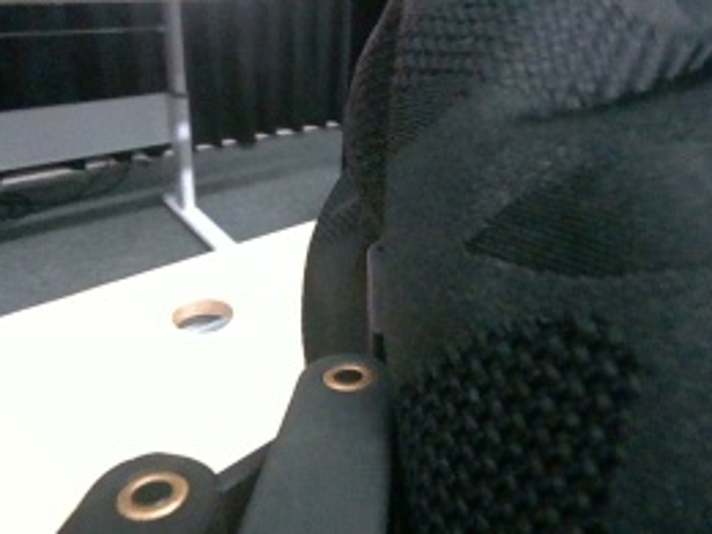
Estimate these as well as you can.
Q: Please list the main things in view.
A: Dark textured fabric item, white tabletop, black gripper parts, metal frame, dark curtain, grey floor
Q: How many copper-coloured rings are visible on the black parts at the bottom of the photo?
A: Two copper-coloured rings are visible on the black parts.
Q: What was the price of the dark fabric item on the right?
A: The photo cannot show its price.
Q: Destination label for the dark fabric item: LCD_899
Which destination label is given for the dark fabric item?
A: The destination label given is LCD_899.
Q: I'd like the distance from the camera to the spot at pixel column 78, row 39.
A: 71.0 inches.
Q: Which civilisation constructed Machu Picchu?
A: The Inca civilisation
